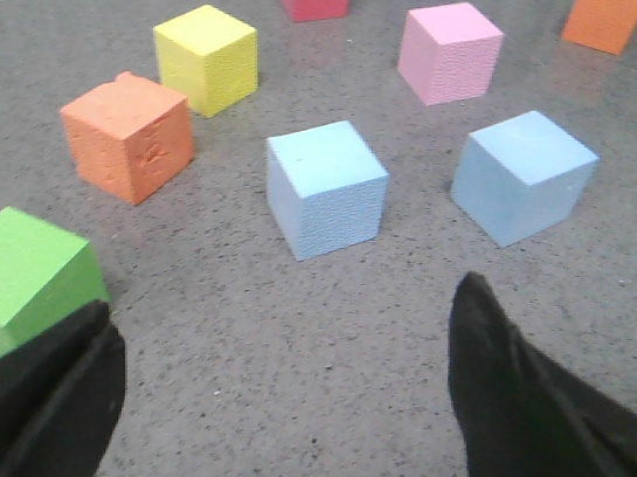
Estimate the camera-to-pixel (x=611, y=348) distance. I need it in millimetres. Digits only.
348
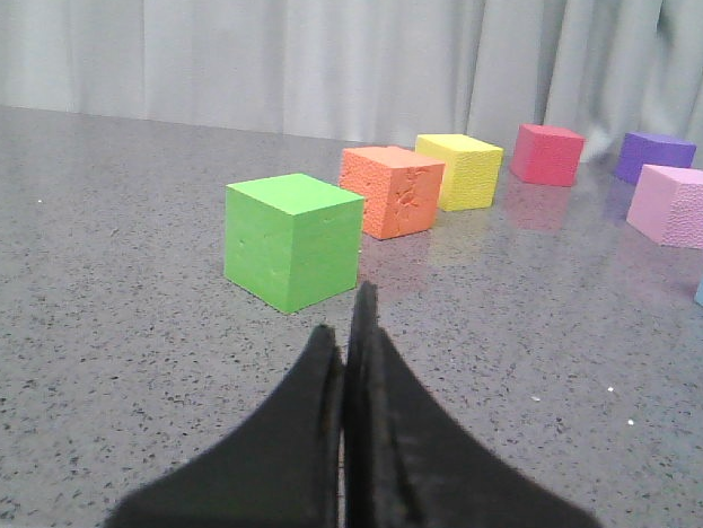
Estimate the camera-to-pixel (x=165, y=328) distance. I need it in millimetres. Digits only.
293
